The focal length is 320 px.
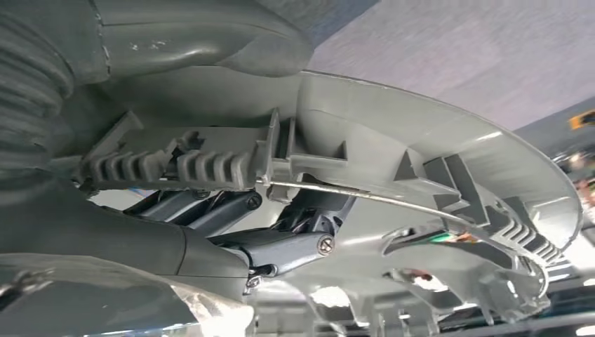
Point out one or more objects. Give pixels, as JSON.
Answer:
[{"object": "wheel cover", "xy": [421, 140]}]

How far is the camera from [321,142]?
11.8cm
